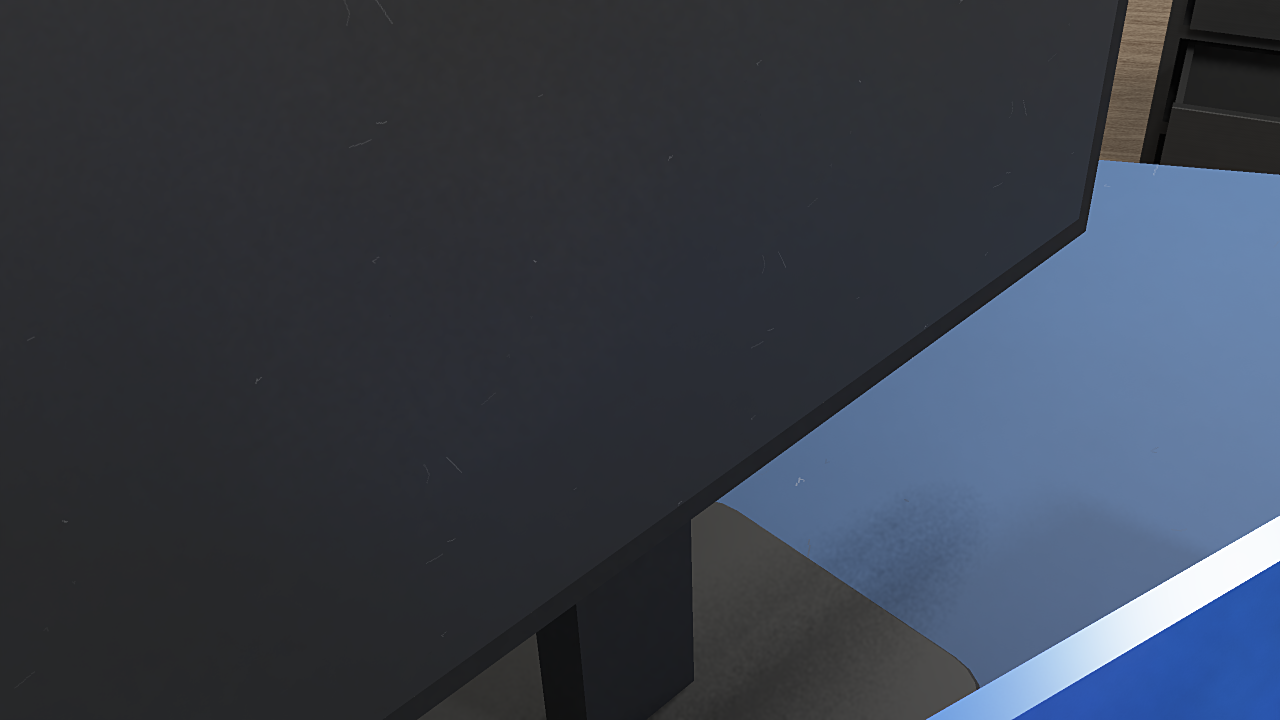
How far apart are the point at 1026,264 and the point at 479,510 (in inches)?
11.33

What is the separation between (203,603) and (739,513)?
1.078ft

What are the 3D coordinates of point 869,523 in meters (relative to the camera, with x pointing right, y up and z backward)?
(0.103, -0.073, -0.653)

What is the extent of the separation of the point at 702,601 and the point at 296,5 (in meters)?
0.366

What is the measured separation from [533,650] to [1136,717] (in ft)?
0.772

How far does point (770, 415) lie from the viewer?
0.507 metres

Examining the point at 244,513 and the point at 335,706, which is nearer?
the point at 244,513

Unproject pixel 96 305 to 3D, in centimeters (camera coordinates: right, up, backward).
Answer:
(-11.0, 1.1, -29.7)

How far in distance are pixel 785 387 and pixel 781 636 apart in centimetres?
13.4

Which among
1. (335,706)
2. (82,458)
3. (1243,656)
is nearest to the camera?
(82,458)

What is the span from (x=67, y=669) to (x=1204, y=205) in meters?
0.701

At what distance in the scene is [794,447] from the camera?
0.694 m

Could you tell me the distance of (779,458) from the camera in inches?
27.11

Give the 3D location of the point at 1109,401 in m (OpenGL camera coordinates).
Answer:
(0.229, -0.020, -0.712)

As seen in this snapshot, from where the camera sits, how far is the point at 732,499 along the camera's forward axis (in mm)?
668

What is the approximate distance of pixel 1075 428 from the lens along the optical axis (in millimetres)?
697

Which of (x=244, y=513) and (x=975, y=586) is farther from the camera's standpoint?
(x=975, y=586)

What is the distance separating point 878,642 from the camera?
1.927 ft

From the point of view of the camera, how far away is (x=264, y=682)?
38.3cm

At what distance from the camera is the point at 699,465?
48.8 centimetres

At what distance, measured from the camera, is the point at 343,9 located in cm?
30.8

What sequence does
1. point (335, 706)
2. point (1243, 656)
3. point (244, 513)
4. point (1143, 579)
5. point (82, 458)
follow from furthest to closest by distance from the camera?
1. point (1143, 579)
2. point (1243, 656)
3. point (335, 706)
4. point (244, 513)
5. point (82, 458)
